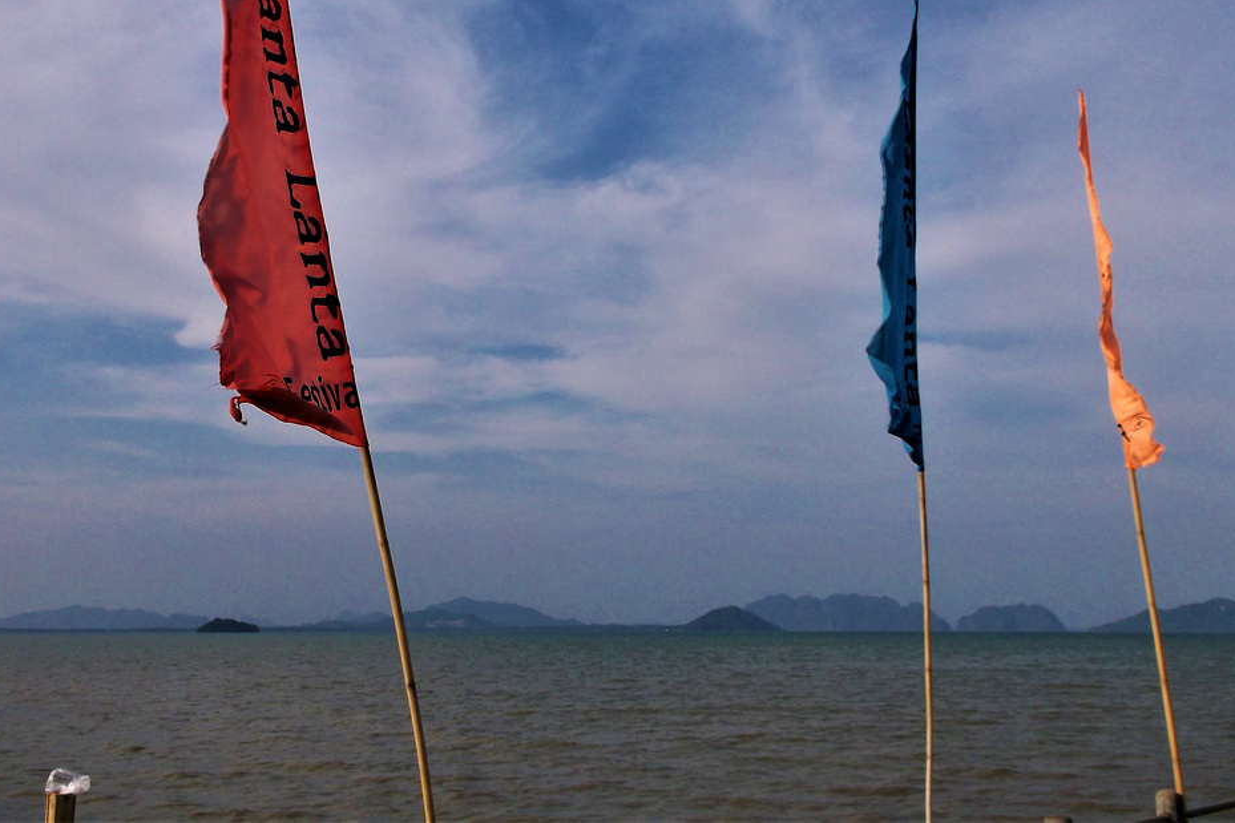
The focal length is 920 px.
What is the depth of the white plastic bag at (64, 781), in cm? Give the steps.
Opposite edges: (46, 780), (90, 784)
Real size ~ 23.5 cm
Apparent size = sqrt((90 - 46)**2 + (784 - 780)**2) = 44 px
Distance from the camera = focal length * real size / apparent size = 920 * 23.5 / 44 = 491.4 cm
